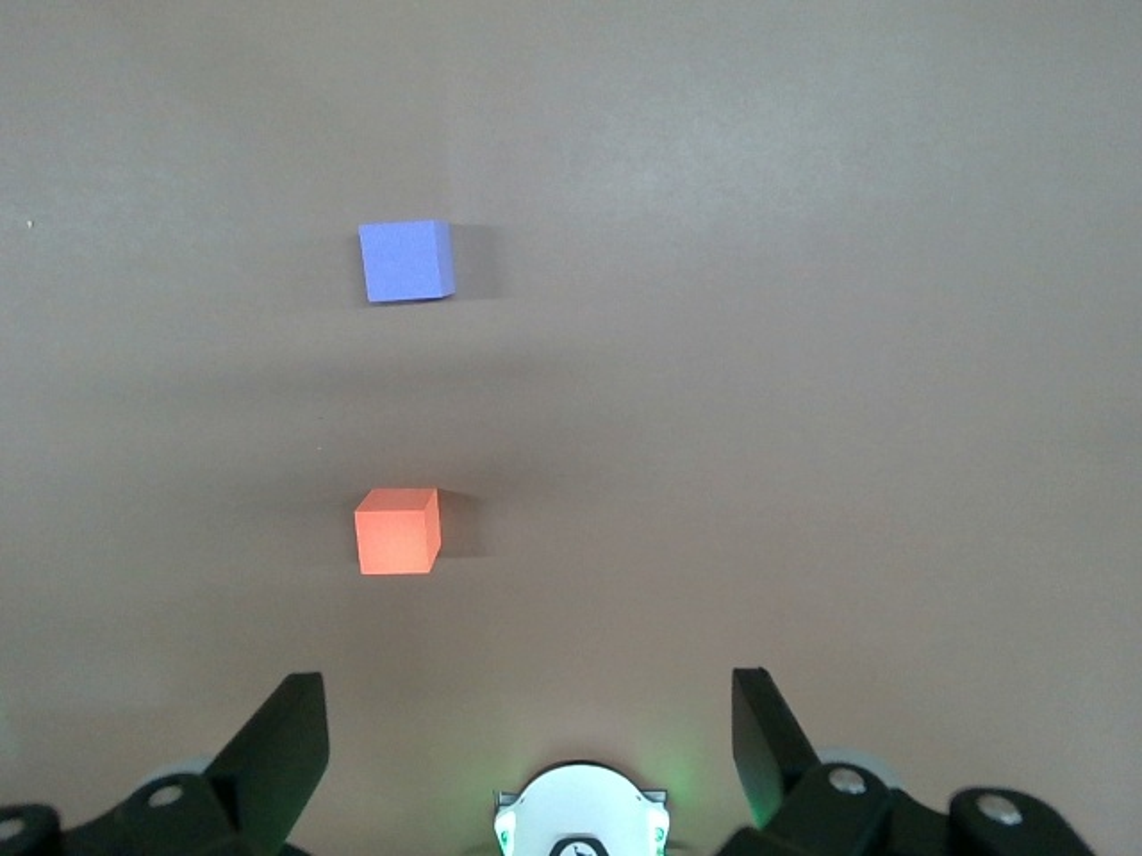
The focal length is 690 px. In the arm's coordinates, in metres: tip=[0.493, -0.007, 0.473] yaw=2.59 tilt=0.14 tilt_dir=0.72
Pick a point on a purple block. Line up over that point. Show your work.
Purple block: pixel (405, 261)
Spot straight below the gripper: (579, 368)
Offset right in the picture ≈ -0.135 m
Offset up in the picture ≈ 0.095 m
Picture right, in the arm's axes = (cos(yaw), sin(yaw)) = (cos(2.59), sin(2.59)) = (-0.852, 0.524)
Picture up, in the arm's axes = (-sin(yaw), cos(yaw)) = (-0.524, -0.852)
Move = offset right × picture right + offset up × picture up = -0.135 × (-0.852, 0.524) + 0.095 × (-0.524, -0.852) = (0.065, -0.152) m
Target = tip + move = (0.493, -0.007) + (0.065, -0.152) = (0.558, -0.159) m
Length of the move = √(0.065² + (-0.152)²) = 0.165 m
Lined up to begin with (within 0.02 m)? 0.165 ≥ 0.02, so no
